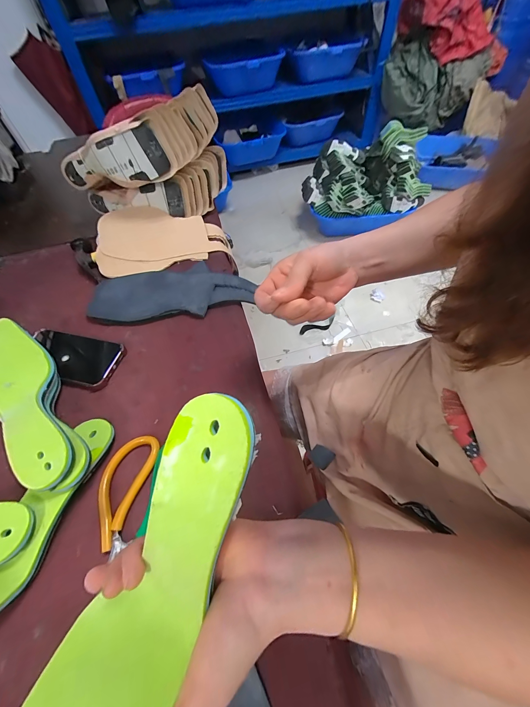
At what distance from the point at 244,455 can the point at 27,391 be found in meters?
0.349

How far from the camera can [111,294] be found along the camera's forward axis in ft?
1.519

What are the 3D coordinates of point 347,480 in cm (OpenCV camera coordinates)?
(11.8, 18.1, 38.4)

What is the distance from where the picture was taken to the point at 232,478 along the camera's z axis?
0.149 metres

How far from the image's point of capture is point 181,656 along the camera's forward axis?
16.0cm

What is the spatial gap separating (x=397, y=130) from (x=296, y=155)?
0.926 metres

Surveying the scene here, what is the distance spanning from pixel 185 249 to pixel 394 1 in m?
2.286

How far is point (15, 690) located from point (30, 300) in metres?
0.492

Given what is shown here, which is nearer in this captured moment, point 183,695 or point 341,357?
point 183,695

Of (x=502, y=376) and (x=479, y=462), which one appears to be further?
(x=479, y=462)

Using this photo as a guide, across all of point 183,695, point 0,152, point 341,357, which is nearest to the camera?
point 183,695

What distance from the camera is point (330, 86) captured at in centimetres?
180.0

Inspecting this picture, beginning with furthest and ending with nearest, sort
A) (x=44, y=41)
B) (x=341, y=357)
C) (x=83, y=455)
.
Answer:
1. (x=44, y=41)
2. (x=341, y=357)
3. (x=83, y=455)

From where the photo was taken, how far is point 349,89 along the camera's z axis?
6.057 ft

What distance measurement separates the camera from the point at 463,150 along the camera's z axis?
1.818 meters

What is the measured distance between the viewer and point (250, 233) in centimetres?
183.9

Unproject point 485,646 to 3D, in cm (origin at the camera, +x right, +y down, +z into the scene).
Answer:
(12.0, 15.9, 14.6)

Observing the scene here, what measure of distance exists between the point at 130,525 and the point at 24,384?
0.228m

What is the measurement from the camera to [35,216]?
25.08 inches

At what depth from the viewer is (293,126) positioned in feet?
6.223

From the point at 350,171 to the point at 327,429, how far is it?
1.469 m

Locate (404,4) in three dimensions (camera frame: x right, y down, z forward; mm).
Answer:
(872, -2192, 1689)
